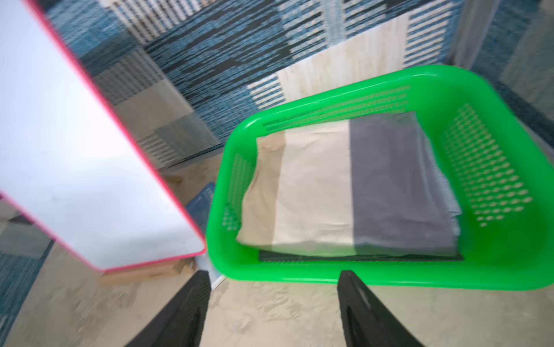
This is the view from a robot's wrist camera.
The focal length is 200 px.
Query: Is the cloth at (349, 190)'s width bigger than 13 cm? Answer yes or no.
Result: Yes.
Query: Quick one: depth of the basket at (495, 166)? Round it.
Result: About 21 cm.
